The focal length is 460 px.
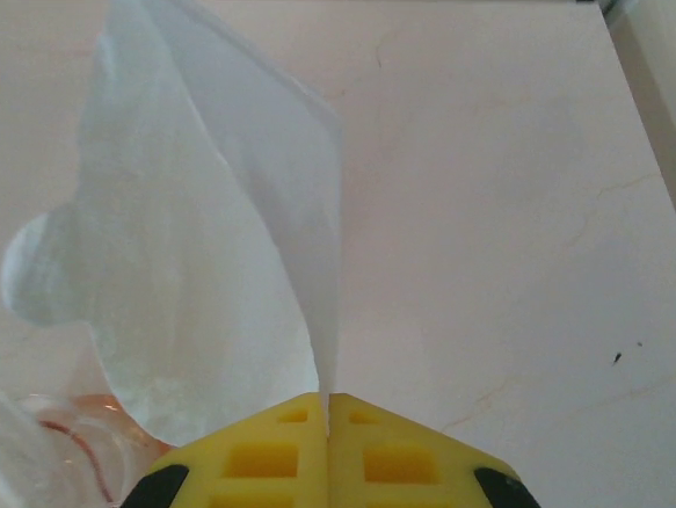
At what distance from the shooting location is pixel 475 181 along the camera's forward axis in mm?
387

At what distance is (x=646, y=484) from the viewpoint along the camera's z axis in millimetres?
319

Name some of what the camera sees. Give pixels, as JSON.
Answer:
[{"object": "coffee filter", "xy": [204, 242]}]

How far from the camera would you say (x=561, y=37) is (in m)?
0.457

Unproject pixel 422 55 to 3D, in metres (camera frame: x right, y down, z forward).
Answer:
(0.079, -0.186, 0.428)

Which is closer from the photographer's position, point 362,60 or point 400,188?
point 400,188

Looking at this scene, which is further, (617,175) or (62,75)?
(617,175)

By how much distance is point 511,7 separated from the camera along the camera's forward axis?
464mm

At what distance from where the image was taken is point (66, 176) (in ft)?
1.132

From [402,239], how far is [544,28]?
282 mm

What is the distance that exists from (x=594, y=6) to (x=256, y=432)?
0.568 m

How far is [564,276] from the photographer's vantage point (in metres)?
0.366

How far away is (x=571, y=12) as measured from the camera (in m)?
0.470

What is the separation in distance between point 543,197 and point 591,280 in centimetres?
7.7

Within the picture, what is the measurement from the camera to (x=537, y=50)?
447mm

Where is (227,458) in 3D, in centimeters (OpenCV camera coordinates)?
(-1.6, 3.0, 6.6)

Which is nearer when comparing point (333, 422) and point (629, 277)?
point (333, 422)

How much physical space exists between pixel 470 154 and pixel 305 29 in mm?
192
